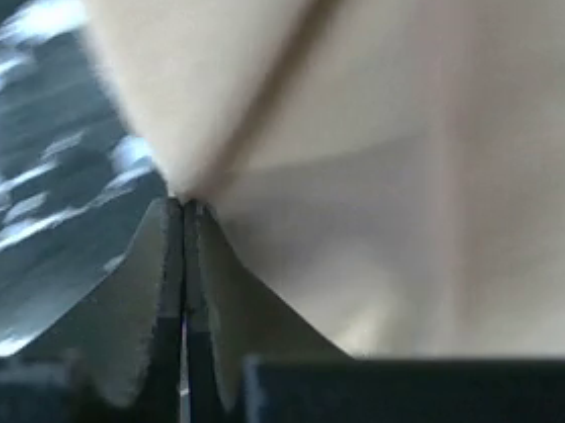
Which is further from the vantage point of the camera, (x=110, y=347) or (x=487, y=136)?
(x=487, y=136)

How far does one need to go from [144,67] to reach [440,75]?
0.06 metres

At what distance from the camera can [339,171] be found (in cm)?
15.7

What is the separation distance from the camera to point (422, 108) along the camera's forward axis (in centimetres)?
14.9

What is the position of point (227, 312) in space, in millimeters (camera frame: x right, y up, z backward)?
(-6, -11, -92)

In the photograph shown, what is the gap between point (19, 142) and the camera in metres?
0.17

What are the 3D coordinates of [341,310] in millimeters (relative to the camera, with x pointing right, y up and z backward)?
(12, -20, -172)

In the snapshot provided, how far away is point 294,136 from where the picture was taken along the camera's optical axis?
15.5 cm

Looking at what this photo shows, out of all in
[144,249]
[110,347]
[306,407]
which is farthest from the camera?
[144,249]

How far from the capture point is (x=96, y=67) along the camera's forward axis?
156 mm

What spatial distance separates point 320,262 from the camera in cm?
16.7

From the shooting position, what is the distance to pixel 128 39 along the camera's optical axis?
151 mm

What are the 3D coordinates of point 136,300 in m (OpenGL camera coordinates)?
(-0.017, -0.011, -0.095)

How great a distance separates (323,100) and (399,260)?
0.121 feet

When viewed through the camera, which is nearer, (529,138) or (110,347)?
(110,347)

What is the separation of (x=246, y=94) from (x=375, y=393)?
0.12 m

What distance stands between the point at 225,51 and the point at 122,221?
0.162ft

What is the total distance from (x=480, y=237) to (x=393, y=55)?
0.04 metres

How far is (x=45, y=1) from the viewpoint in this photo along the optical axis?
0.493ft

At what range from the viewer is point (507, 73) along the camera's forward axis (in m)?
0.14

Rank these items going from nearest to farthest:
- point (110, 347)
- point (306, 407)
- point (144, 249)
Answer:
1. point (306, 407)
2. point (110, 347)
3. point (144, 249)

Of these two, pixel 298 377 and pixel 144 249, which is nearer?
pixel 298 377
